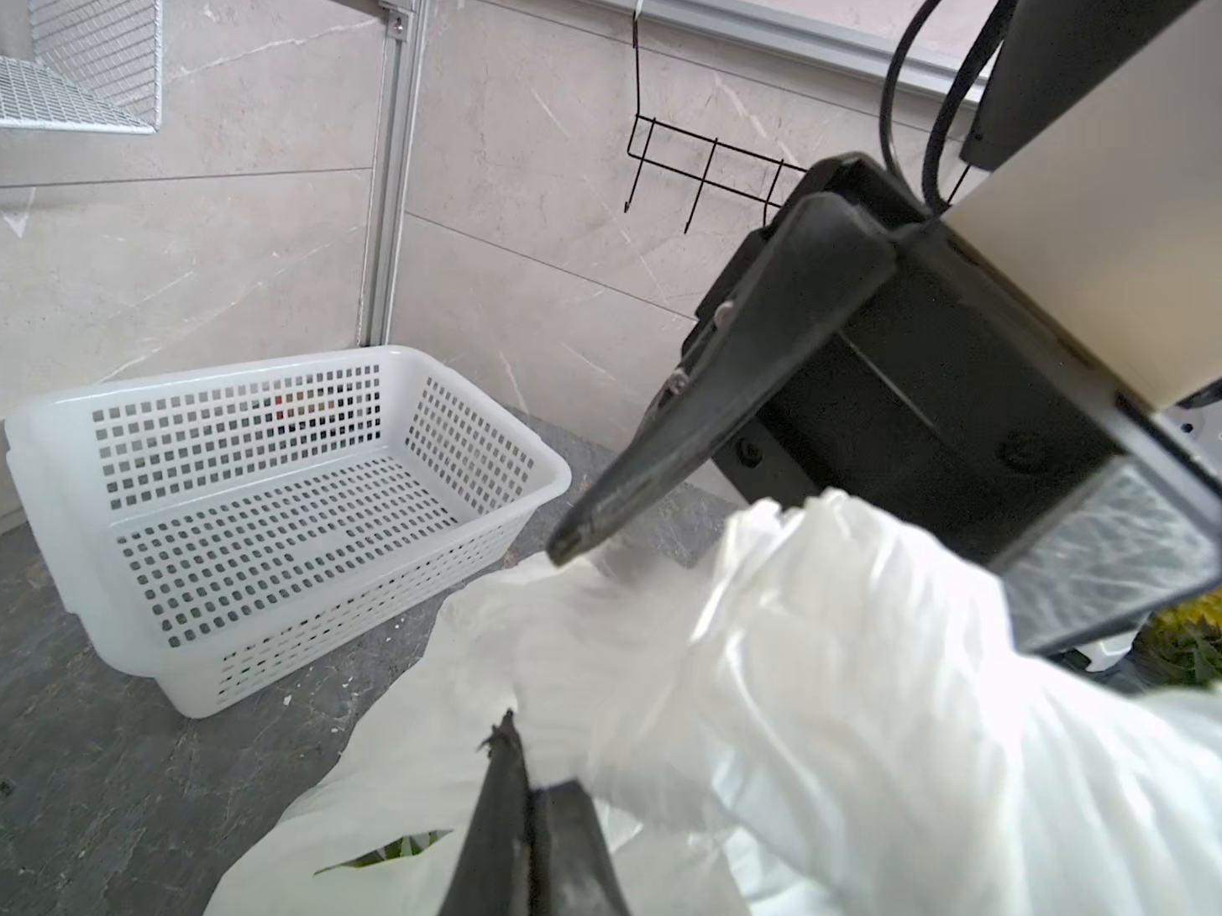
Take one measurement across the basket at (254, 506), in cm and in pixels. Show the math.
True size: about 35.4 cm
Edges: (59, 590), (459, 375)
Size in the image = sqrt((459 - 59)^2 + (590 - 375)^2) = 454 px
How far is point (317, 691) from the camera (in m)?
0.39
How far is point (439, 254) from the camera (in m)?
0.79
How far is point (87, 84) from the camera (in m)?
0.35
